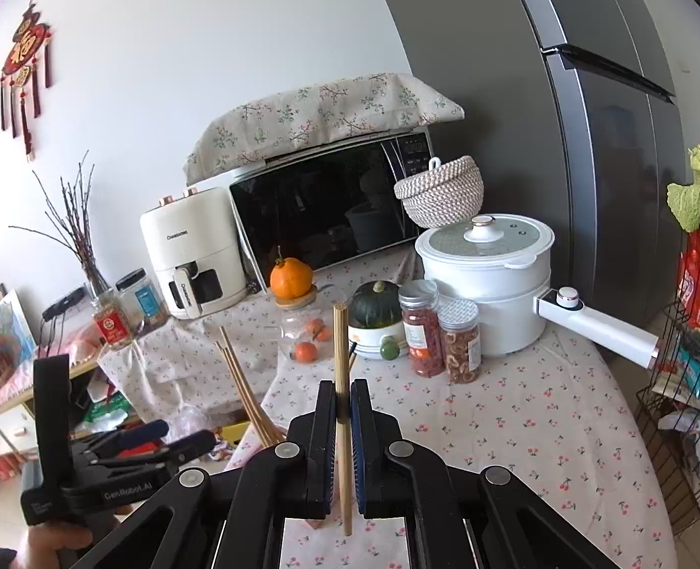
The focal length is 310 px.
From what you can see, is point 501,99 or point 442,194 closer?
point 442,194

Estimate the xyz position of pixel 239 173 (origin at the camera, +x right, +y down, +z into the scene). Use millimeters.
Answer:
(-222, -229, 575)

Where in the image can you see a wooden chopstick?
(341, 399)

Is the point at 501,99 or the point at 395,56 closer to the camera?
the point at 501,99

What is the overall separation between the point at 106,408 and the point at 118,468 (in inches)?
33.12

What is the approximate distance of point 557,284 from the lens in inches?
24.08

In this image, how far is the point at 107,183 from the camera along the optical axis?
72.8 centimetres

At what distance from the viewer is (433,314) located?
433 mm

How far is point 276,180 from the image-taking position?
1.954ft

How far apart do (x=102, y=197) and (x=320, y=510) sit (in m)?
1.09

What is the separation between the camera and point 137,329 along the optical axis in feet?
2.21

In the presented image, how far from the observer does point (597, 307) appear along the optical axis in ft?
1.73

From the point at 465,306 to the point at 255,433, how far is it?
38.1 cm

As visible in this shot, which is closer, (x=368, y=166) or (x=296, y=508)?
(x=296, y=508)

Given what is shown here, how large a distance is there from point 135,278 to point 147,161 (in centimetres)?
38.4

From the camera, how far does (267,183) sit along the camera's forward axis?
0.59 m

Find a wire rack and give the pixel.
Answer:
(695,359)

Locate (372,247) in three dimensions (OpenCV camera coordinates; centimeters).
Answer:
(5.2, -8.5, 70.9)

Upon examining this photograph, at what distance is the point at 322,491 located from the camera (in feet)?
0.21
